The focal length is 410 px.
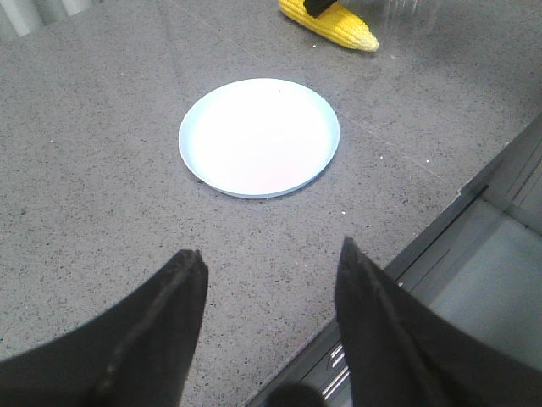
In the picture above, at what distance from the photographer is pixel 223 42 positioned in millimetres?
621

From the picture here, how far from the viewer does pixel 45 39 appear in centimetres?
65.0

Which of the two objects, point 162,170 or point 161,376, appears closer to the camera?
point 161,376

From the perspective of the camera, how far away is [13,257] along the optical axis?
1.343ft

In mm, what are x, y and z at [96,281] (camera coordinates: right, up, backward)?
(-163, -90, -388)

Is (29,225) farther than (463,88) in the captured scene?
No

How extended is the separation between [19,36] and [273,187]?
517 mm

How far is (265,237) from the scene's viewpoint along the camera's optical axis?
1.338 ft

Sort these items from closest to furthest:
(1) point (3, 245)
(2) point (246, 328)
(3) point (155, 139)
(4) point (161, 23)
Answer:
(2) point (246, 328) → (1) point (3, 245) → (3) point (155, 139) → (4) point (161, 23)

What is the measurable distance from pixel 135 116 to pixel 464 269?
111.8 cm

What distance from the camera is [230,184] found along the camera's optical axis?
1.457 feet

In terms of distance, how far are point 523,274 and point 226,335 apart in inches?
47.69

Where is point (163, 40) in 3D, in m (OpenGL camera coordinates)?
(-0.165, 0.219, -0.634)

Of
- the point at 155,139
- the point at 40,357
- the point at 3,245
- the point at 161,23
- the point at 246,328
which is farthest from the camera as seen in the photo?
the point at 161,23

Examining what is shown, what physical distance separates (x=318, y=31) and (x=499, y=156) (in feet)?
0.990

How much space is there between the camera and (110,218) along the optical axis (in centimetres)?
43.2

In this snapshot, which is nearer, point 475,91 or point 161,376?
point 161,376

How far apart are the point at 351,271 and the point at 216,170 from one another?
0.357m

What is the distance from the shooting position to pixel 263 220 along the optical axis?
42.1cm

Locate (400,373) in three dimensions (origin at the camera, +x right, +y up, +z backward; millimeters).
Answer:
(24, -35, -78)

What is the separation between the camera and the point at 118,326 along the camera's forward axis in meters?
0.077

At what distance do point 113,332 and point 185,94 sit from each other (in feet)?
1.658

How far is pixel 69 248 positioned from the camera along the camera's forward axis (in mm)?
411
